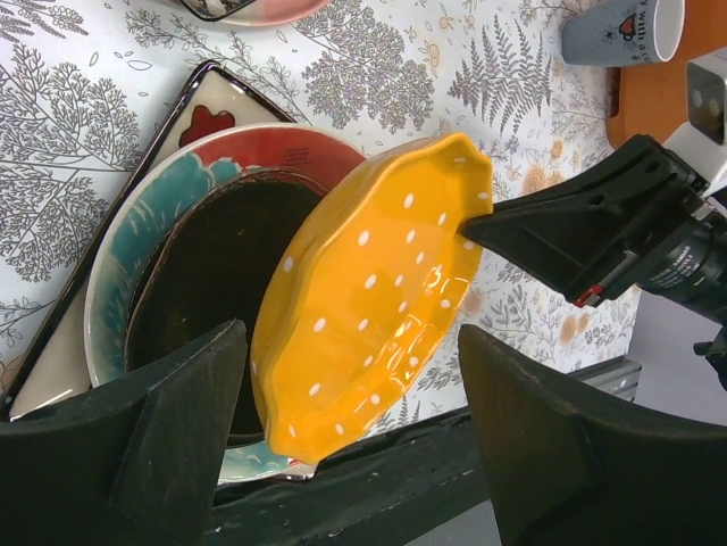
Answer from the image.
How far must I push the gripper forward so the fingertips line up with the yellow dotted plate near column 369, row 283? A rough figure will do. Close to 3 in.
